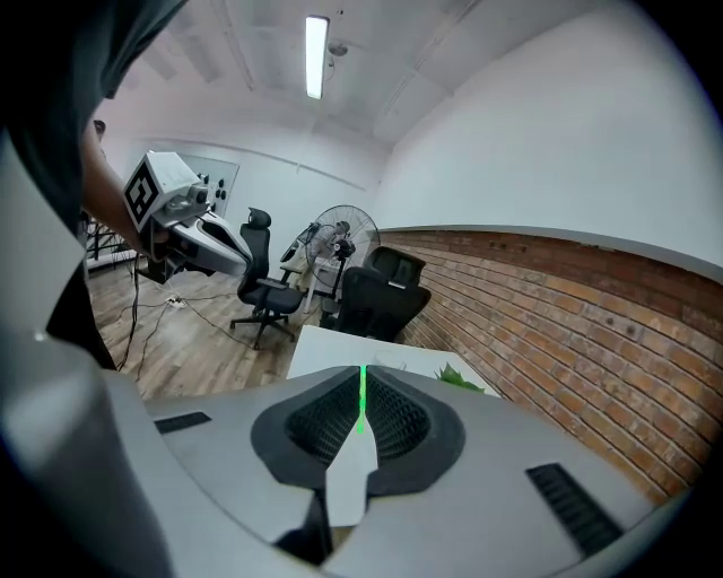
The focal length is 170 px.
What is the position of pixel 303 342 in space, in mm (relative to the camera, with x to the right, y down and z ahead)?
(-201, 192, 556)

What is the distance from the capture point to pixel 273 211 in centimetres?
255.2

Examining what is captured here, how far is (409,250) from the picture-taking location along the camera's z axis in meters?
1.65

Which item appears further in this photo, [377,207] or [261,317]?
[377,207]

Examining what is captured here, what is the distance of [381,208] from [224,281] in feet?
8.87

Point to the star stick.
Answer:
(362, 403)

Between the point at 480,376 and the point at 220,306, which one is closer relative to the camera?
the point at 480,376

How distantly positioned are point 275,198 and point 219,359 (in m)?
2.54

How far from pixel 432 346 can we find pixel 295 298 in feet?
4.21

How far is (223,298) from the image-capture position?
1.86m

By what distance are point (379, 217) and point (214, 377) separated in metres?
2.57

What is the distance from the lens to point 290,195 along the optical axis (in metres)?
2.55

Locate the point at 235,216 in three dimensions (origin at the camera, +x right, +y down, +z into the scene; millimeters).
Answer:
(-2152, -1208, 2405)

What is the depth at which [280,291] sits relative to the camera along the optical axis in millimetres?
1572

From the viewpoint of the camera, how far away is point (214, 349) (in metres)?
1.12

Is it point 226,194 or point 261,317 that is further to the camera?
point 226,194

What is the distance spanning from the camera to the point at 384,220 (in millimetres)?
2120

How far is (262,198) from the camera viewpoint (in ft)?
8.04
